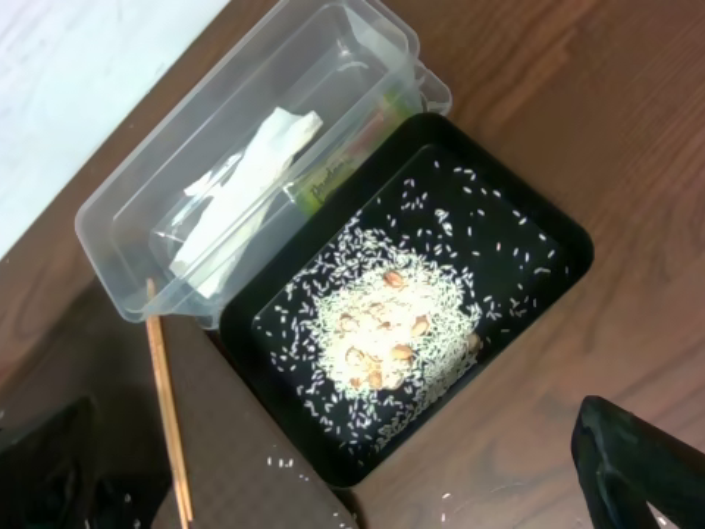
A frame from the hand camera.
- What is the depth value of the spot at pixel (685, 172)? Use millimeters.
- Close to 364mm.
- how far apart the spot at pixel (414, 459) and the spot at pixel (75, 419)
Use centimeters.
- Best guess: 34.2cm.
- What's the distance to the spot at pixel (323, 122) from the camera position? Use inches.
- The depth is 18.2in.
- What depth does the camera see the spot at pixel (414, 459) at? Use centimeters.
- That's 38.5cm.
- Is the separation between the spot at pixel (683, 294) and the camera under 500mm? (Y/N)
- Y
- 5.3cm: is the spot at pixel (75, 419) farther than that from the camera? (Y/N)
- Y
